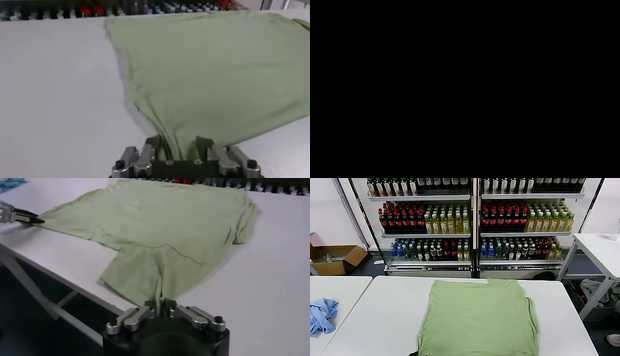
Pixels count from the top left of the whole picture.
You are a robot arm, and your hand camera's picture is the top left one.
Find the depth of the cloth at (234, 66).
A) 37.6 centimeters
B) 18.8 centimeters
A
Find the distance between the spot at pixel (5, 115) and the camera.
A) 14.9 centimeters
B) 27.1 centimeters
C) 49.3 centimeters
B
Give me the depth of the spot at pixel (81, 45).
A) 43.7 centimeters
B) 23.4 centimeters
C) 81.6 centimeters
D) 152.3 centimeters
A
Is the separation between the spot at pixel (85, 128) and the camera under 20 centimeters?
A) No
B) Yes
A
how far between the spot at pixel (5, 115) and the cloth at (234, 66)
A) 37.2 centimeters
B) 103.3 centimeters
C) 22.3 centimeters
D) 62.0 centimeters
A
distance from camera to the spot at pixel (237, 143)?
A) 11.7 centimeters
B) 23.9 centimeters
B
